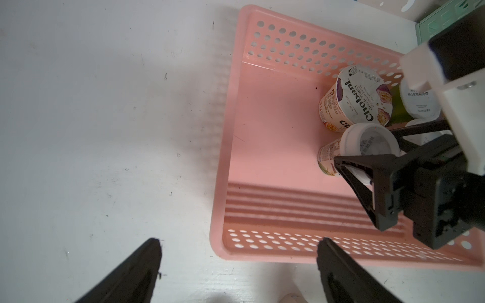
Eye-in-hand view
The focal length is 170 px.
Operator: Compute the displacement from the fingertips to the Chobani cup located at [357, 100] in the end-effector frame.
Robot: 0.165 m right, 0.037 m up and 0.177 m forward.
Operator: how far from the pink basket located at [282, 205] are the gripper tips right now
Robot: ~0.164 m.
